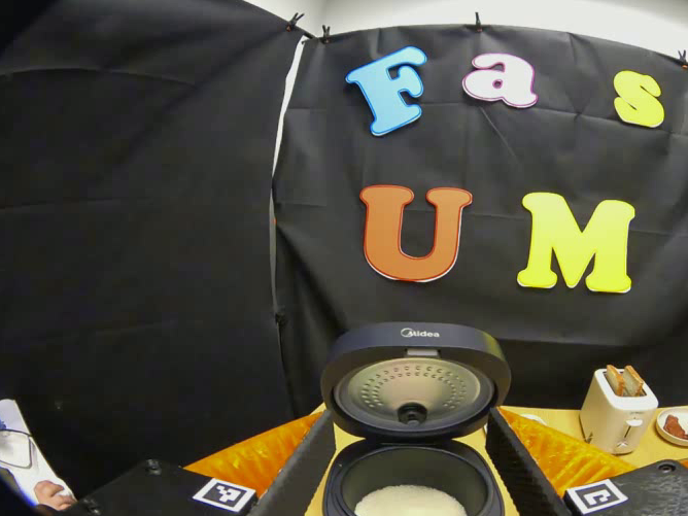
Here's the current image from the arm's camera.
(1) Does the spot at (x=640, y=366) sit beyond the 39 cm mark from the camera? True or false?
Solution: True
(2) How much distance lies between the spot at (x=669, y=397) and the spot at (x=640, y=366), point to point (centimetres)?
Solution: Roughly 17.1 cm
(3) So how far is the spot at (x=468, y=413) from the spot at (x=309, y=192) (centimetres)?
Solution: Roughly 82.2 cm
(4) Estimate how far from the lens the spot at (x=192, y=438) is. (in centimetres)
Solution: Roughly 77.6 cm
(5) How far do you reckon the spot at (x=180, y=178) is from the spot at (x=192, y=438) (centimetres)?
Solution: Roughly 82.1 cm
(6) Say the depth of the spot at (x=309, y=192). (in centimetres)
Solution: Roughly 99.1 cm
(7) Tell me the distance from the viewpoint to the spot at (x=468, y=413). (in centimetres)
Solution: Roughly 36.4 cm
